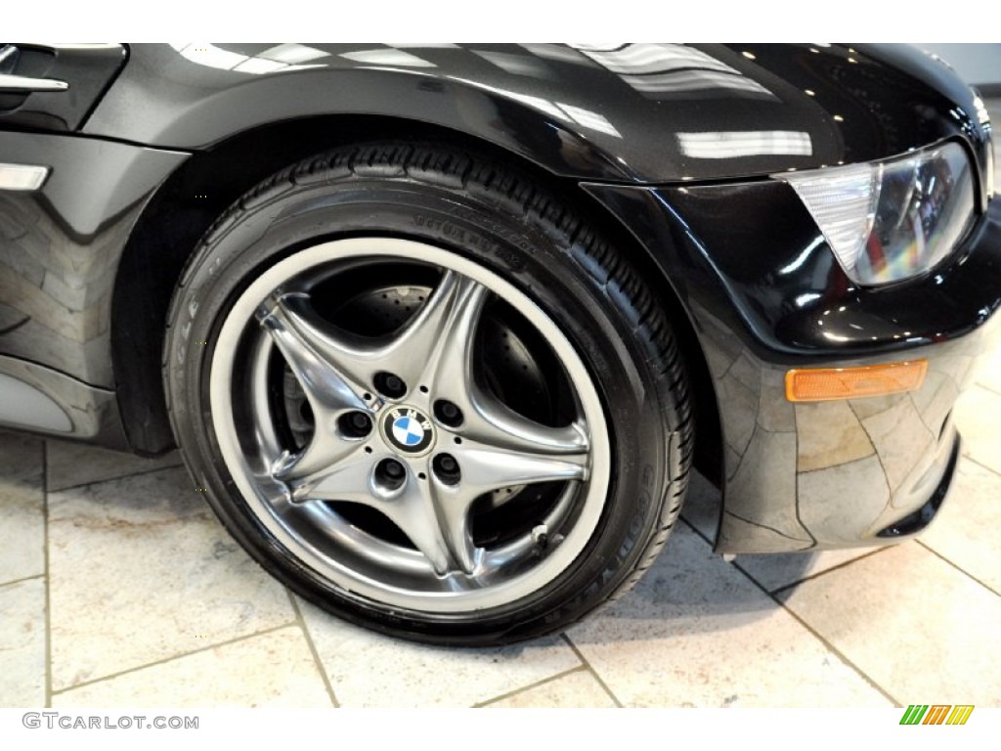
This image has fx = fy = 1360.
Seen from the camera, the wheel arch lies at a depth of 1.57 m.
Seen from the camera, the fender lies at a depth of 1.39 m.
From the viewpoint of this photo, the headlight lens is 1.43 m away.
